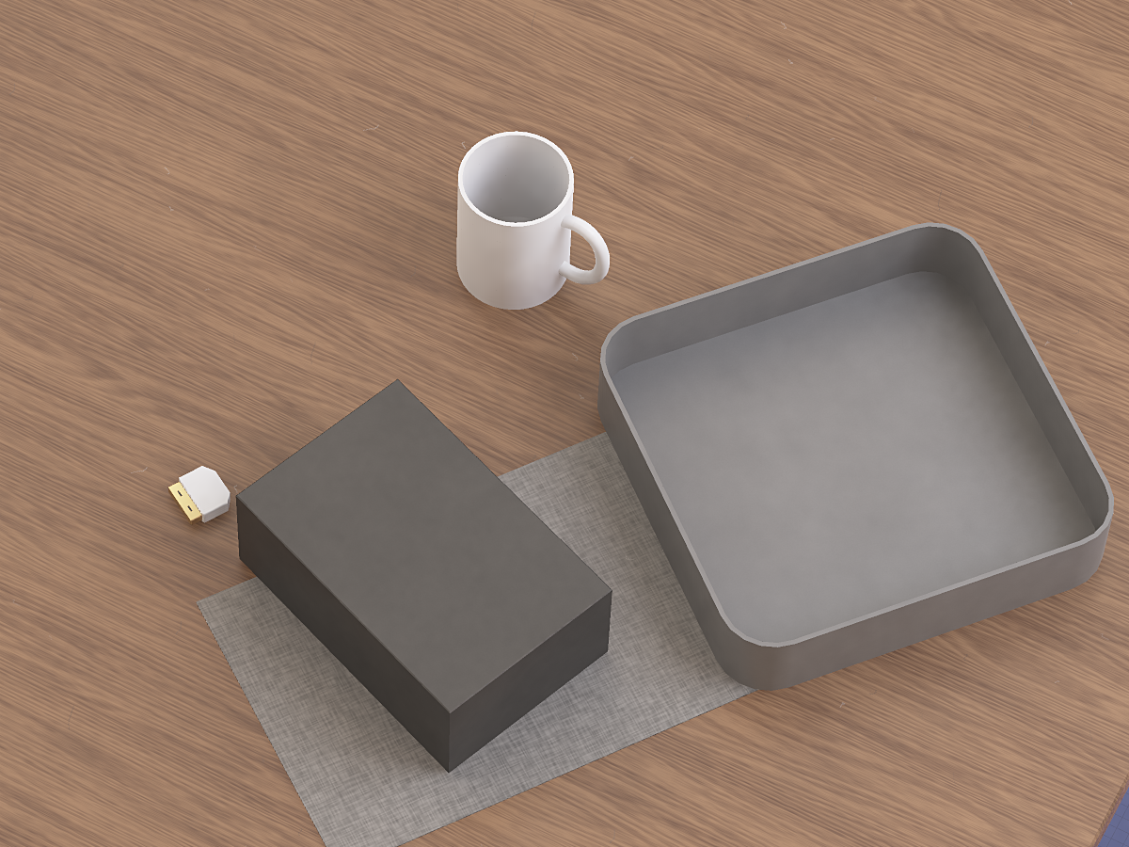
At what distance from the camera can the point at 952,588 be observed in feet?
10.65

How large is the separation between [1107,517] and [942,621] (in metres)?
0.13

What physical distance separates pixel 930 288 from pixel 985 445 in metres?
0.14

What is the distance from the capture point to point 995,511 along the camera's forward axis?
3346 millimetres

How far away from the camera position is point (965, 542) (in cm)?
333.2

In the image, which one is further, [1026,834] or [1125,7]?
[1125,7]

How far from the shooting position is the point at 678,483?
335.1 cm

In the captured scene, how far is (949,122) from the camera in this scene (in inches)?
138.81

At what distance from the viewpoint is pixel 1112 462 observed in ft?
11.07

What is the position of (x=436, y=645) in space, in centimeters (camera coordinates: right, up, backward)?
(-8.4, -14.6, -318.4)

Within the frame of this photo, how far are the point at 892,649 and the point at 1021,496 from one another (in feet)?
0.51

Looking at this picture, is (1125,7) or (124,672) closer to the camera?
(124,672)

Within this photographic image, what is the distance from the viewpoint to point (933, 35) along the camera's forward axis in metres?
3.57

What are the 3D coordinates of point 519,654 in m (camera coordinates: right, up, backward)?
(-0.029, -0.152, -3.182)

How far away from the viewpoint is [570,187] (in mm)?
3359

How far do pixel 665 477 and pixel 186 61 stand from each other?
49.4 centimetres

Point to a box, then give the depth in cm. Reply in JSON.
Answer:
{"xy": [423, 574], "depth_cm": 321.2}

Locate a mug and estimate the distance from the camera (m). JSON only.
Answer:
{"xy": [519, 222], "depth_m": 3.463}
